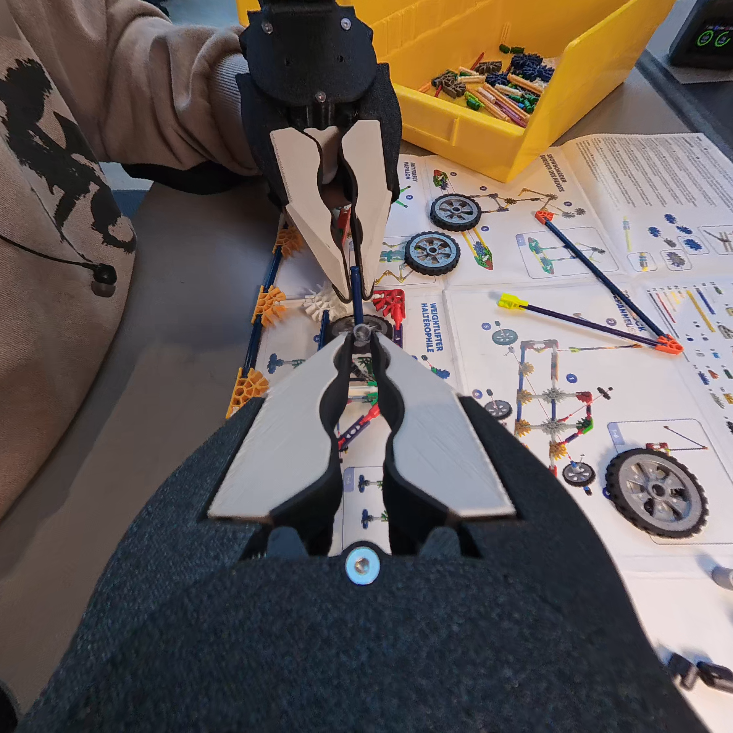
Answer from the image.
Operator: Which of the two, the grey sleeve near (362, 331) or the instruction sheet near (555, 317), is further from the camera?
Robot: instruction sheet
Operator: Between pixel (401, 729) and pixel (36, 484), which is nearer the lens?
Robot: pixel (401, 729)
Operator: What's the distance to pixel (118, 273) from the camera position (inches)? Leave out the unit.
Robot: 9.9
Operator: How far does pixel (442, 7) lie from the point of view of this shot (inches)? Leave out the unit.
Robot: 13.7
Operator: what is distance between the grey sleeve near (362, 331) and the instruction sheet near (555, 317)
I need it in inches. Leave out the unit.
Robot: 6.2
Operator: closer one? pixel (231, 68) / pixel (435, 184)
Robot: pixel (231, 68)
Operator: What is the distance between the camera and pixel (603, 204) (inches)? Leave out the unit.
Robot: 10.9
